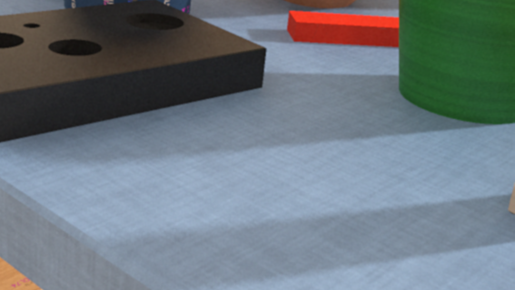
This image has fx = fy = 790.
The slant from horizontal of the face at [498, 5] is 80°.
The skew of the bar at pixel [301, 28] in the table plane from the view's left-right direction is 8°.
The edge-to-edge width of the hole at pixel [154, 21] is 2.8 cm.
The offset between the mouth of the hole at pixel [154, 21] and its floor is 0.5 cm.
